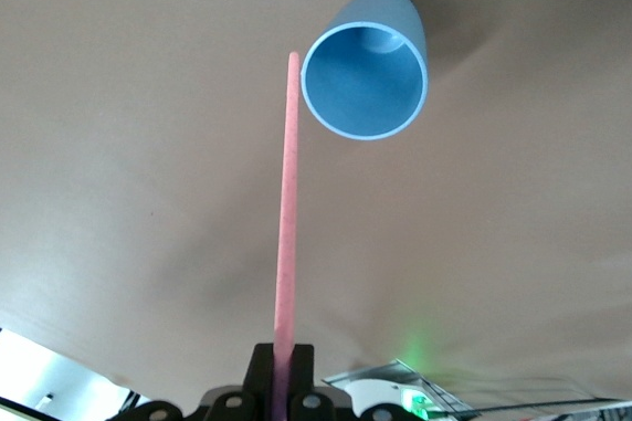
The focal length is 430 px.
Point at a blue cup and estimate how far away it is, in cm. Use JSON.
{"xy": [364, 70], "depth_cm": 32.7}
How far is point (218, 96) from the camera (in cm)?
41.6
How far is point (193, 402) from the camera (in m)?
1.090
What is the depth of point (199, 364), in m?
0.897
